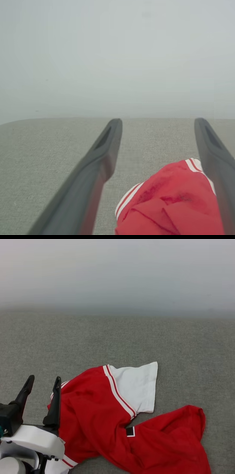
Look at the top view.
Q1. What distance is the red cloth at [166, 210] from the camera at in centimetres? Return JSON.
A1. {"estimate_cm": 19}

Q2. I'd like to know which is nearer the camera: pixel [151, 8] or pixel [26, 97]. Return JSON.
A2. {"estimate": "pixel [151, 8]"}

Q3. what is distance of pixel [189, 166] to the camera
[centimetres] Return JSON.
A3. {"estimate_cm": 29}

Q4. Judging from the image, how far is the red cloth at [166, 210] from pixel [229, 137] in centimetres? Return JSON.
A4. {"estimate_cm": 28}

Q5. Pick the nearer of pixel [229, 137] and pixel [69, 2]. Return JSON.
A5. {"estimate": "pixel [229, 137]"}

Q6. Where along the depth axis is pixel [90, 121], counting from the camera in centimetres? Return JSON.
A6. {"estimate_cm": 51}

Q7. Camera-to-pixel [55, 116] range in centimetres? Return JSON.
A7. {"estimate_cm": 72}

